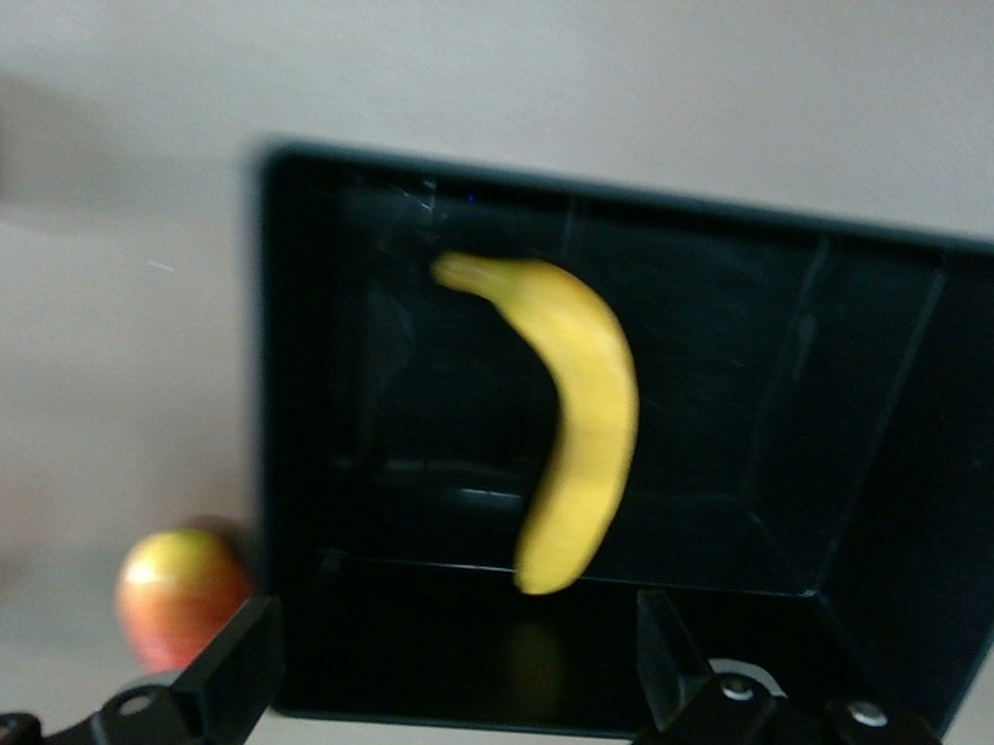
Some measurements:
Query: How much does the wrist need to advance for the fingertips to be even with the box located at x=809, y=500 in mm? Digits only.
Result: 182
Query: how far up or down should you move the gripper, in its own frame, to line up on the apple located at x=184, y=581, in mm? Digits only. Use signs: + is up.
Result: -53
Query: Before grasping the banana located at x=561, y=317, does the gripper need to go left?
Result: no
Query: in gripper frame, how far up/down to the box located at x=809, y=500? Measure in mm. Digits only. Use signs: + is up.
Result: -24
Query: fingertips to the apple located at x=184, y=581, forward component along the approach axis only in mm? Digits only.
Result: 137
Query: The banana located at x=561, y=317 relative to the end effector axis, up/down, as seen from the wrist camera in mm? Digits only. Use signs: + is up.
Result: +80
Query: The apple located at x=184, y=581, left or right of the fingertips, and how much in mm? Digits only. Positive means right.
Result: -152
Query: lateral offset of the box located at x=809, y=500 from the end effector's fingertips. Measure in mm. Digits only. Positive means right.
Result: +189
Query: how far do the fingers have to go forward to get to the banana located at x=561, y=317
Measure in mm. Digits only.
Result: 113
